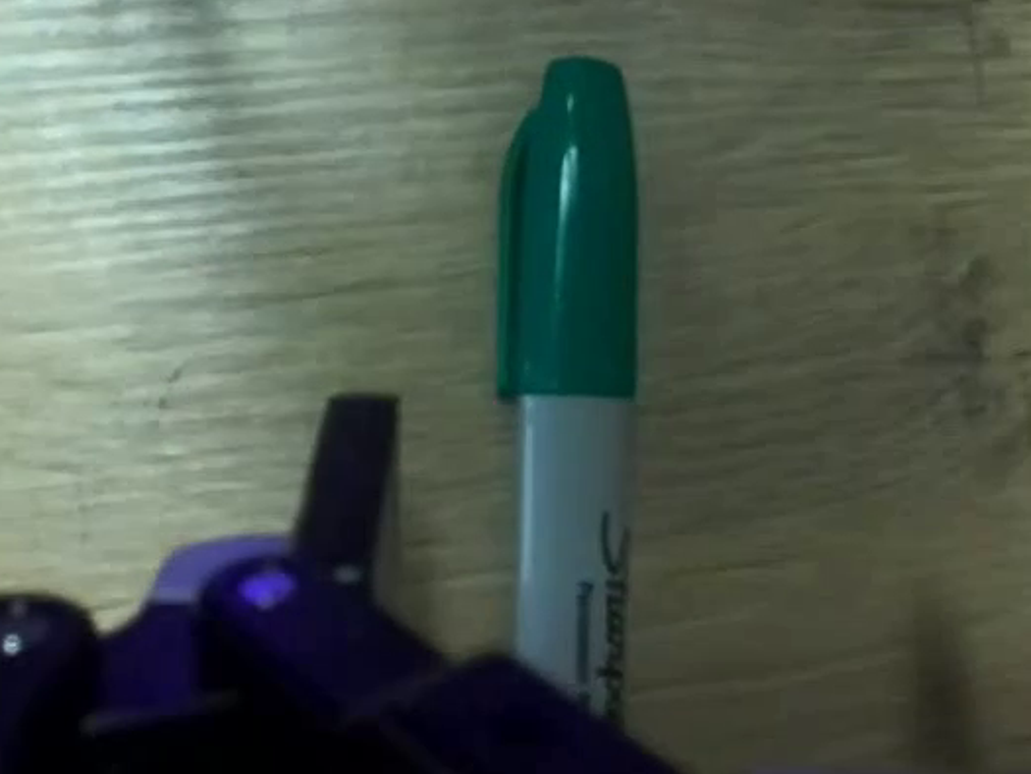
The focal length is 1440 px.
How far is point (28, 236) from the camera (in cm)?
22.3
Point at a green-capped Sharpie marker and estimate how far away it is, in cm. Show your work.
Location: (574, 177)
Edge pixels: (497, 388), (635, 388)
Size in pixels = 635 - 497 = 138 px
Physical size ≈ 2.2 cm
Depth = focal length × physical size / size in pixels = 1440 × 2.2 / 138 = 23.0 cm
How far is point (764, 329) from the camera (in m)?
0.23
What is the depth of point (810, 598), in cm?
23.1
